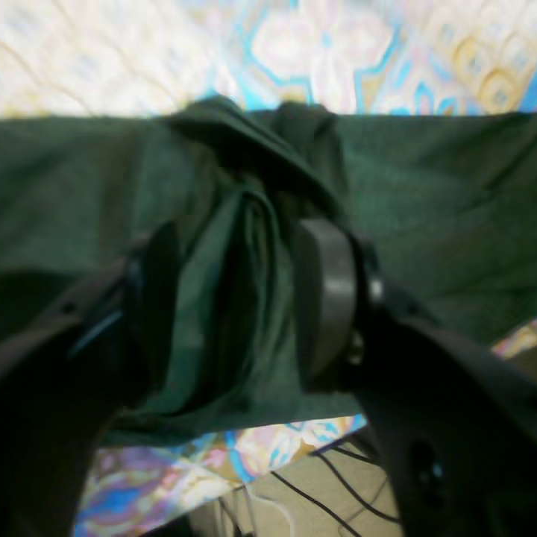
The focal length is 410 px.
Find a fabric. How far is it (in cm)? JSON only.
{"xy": [1, 206], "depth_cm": 15.7}
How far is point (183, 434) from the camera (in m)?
0.190
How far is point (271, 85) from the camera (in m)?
0.204
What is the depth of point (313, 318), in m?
0.096
